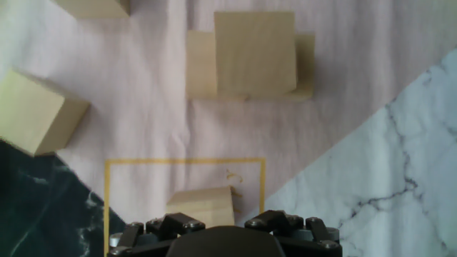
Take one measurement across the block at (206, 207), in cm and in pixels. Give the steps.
True size ≈ 5.8 cm
Endpoints: (169, 212), (232, 205)
Apparent size = √((232 - 169)² + (212 - 205)²) = 63 px
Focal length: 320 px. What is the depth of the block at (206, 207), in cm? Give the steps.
Depth = focal length × true size / apparent size = 320 × 5.8 / 63 = 29.5 cm
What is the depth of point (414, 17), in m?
0.36
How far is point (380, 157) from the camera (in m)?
0.35
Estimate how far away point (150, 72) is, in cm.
34.9
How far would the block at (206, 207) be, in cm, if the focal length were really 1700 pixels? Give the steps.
Depth = focal length × true size / apparent size = 1700 × 5.8 / 63 = 156.5 cm
